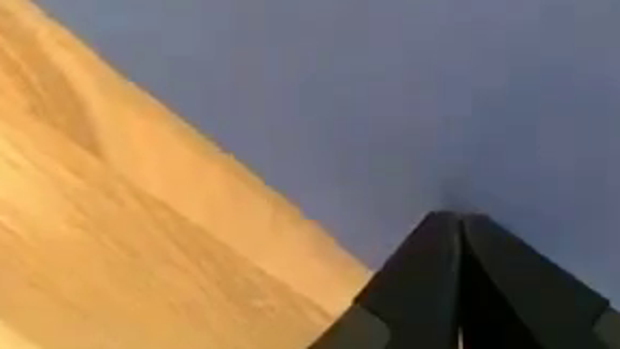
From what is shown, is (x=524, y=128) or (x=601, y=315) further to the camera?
(x=524, y=128)

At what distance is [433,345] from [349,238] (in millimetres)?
58

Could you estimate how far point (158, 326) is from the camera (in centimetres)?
13.4

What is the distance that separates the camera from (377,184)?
0.117m

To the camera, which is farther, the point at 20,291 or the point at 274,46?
the point at 20,291

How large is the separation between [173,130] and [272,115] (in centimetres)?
1.8

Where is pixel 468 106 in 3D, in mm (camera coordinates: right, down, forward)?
(26, -11, 109)

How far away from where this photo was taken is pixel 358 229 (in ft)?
0.393

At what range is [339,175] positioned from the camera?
0.118 m

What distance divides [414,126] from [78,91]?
57 millimetres

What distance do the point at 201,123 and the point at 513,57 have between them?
5.3 cm

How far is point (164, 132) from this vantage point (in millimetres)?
122

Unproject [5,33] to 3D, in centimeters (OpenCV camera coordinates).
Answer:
(-5.1, -2.4, 12.4)

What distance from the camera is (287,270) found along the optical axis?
0.411 ft

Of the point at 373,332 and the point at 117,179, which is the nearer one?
the point at 373,332

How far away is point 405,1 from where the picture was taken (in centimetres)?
10.6

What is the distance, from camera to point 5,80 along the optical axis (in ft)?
0.414

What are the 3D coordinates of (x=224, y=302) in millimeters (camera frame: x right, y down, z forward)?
(-15, 23, 130)

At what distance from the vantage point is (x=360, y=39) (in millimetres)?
110

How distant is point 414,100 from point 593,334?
56 mm

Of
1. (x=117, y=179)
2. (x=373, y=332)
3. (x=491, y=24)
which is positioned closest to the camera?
(x=373, y=332)

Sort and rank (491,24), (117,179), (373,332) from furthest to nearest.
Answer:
(117,179), (491,24), (373,332)
